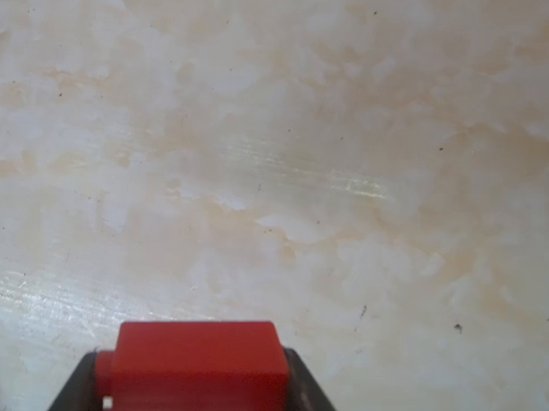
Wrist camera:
* **front-most of the red brick at <197, 403>, point <420, 327>:** The red brick at <197, 403>
* **distance from camera to point <128, 344>:** 9 centimeters
* **lens-to-point <141, 334> distance:** 9 centimeters
* **point <119, 158> camera range:** 17 centimeters
* **viewer distance to point <318, 0>:** 18 centimeters
* **camera-to-point <205, 97> distance:** 18 centimeters
* **point <51, 383> depth from viewpoint:** 18 centimeters
